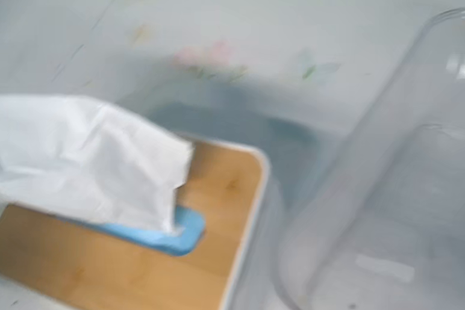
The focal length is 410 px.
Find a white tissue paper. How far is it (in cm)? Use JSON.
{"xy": [68, 157], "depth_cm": 21.4}
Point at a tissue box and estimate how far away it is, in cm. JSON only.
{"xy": [181, 305], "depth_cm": 22.4}
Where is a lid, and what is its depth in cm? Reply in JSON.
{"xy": [462, 230], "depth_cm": 28.0}
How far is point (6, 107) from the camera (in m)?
0.217
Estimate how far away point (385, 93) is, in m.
0.344
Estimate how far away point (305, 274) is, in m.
0.288
